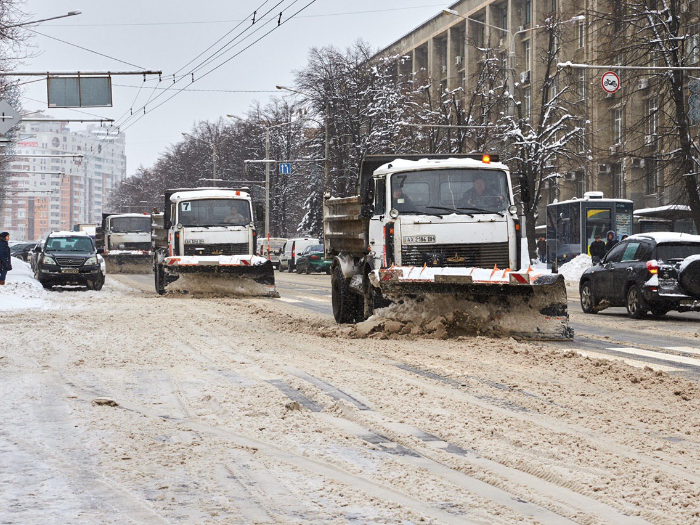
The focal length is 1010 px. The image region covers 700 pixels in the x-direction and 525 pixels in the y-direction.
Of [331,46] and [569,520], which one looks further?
[331,46]

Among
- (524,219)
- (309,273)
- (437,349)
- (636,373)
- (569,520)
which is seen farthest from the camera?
(309,273)

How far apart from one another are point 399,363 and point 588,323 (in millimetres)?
7615

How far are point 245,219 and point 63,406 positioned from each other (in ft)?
59.7

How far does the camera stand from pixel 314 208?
68.6 metres

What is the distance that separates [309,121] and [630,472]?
2166 inches

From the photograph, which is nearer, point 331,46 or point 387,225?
point 387,225

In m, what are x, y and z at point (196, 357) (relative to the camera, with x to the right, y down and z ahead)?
(-1.75, 1.08, 11.62)

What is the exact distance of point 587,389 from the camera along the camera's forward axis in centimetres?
889

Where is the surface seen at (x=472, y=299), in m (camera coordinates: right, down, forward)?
(1.68, 0.50, 13.90)

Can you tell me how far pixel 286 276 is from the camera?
151ft

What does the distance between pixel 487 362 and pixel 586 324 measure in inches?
269

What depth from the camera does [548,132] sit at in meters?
45.8

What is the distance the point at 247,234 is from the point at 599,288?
9.59 m

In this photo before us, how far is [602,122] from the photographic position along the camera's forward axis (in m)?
57.8

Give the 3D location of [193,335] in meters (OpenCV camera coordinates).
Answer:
(-2.23, 1.04, 14.41)

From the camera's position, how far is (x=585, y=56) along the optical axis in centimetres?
5913

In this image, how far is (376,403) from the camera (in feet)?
26.5

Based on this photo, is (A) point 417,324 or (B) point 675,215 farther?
(B) point 675,215

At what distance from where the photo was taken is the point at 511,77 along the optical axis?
137ft

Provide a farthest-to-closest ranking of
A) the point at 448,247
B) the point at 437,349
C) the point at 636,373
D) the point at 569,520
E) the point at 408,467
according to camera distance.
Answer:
the point at 448,247 > the point at 437,349 > the point at 636,373 > the point at 408,467 > the point at 569,520

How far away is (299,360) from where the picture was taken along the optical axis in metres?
11.2

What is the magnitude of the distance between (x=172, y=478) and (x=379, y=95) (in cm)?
5081
